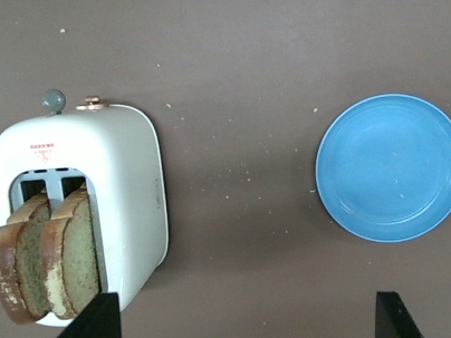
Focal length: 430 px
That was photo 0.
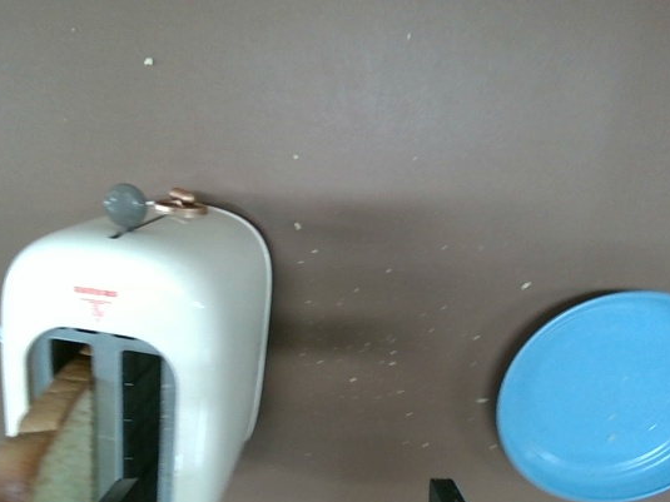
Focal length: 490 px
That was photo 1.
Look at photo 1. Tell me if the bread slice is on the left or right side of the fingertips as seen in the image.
left

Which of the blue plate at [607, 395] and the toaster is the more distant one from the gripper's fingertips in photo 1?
blue plate

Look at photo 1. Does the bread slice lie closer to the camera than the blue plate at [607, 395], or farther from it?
closer

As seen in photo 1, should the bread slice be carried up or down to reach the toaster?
up

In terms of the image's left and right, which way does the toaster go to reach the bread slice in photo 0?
left

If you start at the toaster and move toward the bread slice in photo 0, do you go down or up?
down

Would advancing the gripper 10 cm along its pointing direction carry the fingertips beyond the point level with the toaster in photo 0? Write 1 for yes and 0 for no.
0

